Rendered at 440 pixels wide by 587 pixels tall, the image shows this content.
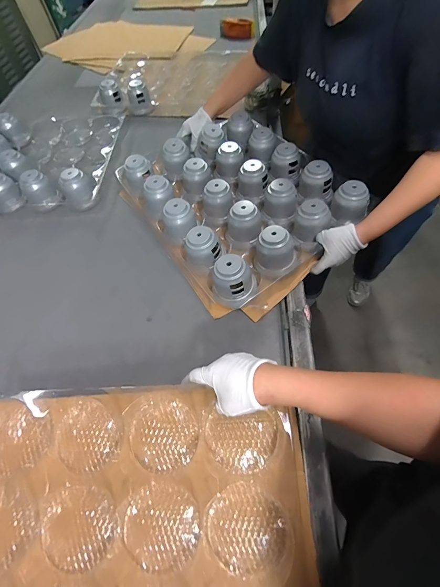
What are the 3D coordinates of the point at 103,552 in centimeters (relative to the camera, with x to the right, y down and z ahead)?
(-14.6, 32.3, 36.8)

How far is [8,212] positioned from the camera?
81.5 centimetres

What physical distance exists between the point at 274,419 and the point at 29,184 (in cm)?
83.0

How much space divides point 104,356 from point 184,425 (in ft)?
0.801

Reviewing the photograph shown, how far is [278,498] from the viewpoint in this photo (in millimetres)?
372

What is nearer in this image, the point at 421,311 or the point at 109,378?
the point at 109,378

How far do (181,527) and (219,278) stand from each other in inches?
14.71

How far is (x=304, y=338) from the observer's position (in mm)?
554

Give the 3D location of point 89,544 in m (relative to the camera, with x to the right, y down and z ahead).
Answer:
(-0.165, 0.316, 0.372)

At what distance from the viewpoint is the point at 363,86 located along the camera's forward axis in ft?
1.774

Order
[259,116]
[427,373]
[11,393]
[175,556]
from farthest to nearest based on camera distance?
[427,373]
[259,116]
[11,393]
[175,556]

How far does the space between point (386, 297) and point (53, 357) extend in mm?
1476

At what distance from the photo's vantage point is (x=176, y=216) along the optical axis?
0.656m

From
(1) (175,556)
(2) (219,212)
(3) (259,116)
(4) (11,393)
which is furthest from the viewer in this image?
(3) (259,116)

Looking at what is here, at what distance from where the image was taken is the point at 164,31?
1.663 m

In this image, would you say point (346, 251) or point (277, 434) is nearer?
point (277, 434)

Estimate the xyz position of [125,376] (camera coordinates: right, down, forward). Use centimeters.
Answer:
(-17.3, 15.2, 54.1)

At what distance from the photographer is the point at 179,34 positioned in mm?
1664

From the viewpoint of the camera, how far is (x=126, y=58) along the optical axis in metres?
1.364

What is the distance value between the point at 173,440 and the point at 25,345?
378 millimetres

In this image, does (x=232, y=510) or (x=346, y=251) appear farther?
(x=346, y=251)

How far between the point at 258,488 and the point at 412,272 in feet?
5.224

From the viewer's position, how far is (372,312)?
1.501 m
